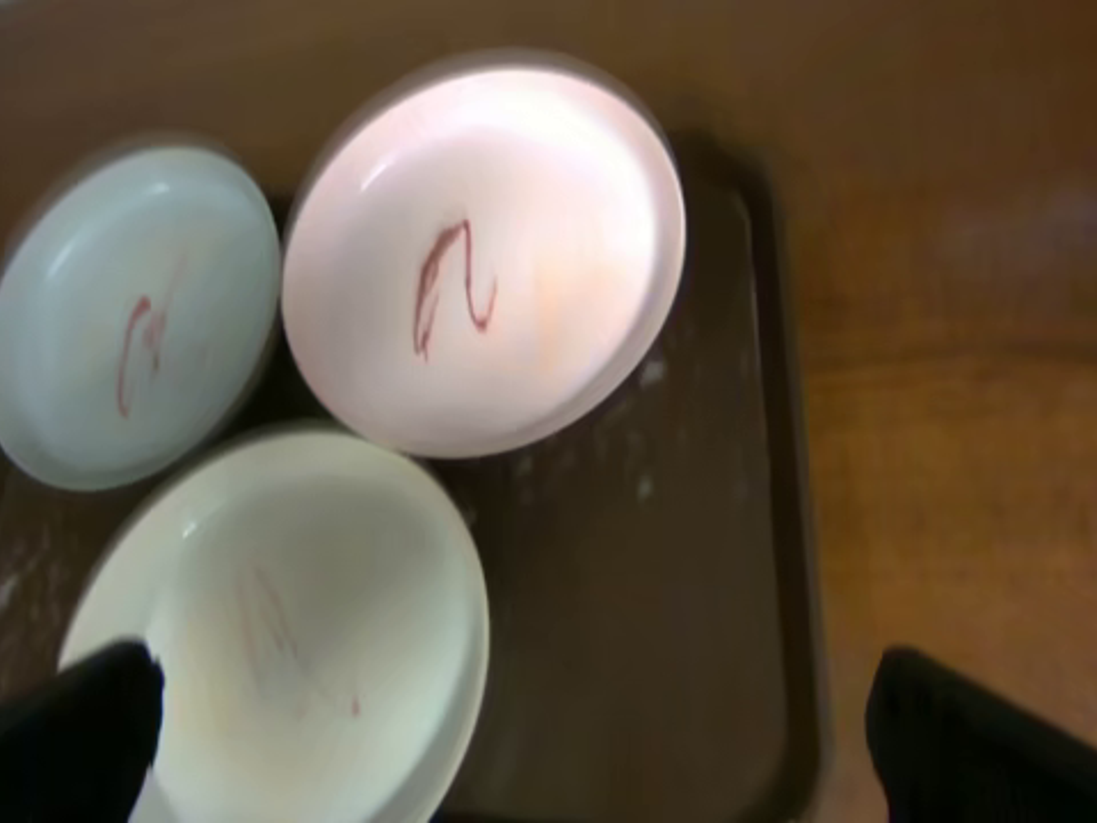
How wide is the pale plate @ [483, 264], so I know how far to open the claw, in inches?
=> About 7.2 inches across.
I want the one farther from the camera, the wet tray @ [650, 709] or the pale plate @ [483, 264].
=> The pale plate is further.
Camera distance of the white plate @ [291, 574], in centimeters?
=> Roughly 32.2 centimeters from the viewpoint.
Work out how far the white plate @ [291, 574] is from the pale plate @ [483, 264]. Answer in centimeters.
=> Straight line: 16.4 centimeters.
